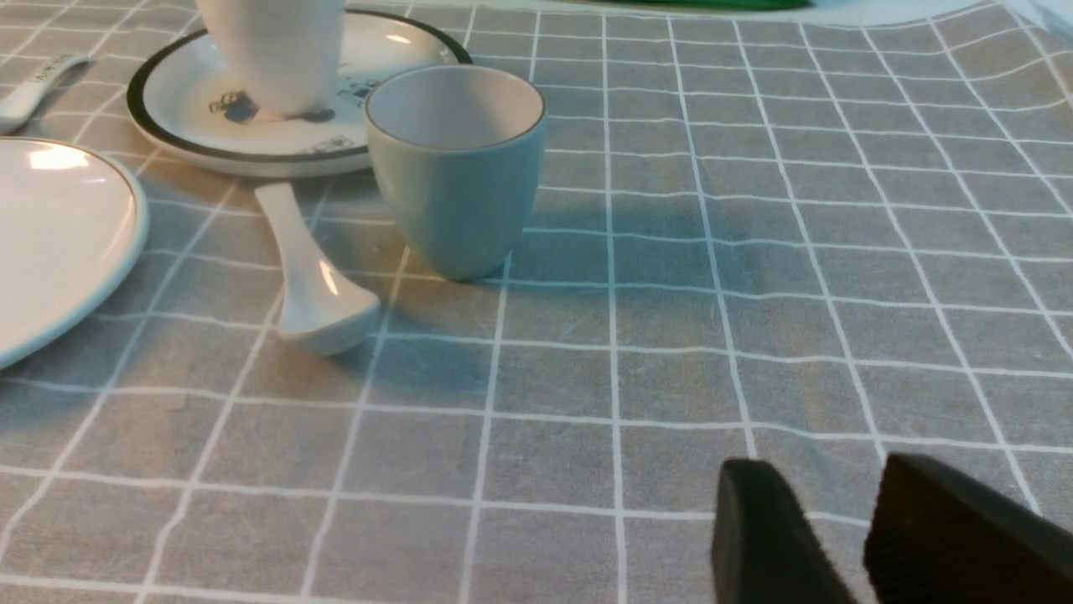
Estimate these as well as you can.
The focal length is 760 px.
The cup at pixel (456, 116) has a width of 7 centimeters.
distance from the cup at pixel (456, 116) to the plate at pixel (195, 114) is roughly 18 centimeters
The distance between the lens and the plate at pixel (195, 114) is 43 centimeters.
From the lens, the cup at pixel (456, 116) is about 34 centimeters away.
